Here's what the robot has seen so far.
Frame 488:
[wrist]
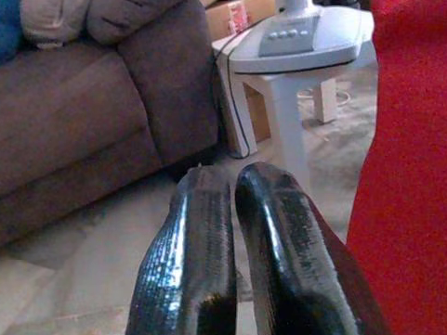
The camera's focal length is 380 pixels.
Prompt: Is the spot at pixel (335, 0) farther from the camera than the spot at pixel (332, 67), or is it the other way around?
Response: spot at pixel (335, 0)

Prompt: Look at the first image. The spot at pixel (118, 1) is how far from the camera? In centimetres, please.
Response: 76.7

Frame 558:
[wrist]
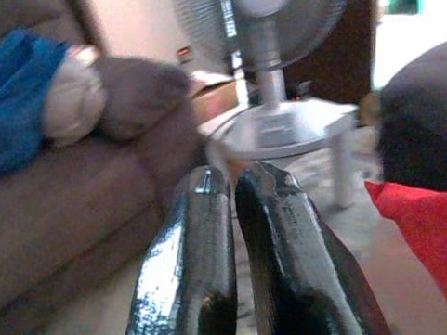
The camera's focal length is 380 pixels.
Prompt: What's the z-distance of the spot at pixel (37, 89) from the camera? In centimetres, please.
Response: 92.6

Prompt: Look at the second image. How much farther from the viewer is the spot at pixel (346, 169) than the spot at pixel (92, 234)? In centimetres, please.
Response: 19.7

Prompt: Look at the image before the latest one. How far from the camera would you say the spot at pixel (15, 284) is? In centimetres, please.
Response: 88.0

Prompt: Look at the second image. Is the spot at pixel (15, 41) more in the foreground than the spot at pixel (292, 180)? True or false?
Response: false

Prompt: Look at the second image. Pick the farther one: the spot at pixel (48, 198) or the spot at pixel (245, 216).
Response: spot at pixel (48, 198)

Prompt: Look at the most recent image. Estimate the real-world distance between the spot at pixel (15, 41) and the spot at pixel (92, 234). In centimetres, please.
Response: 54.6

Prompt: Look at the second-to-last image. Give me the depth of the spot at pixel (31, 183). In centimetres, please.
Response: 84.8

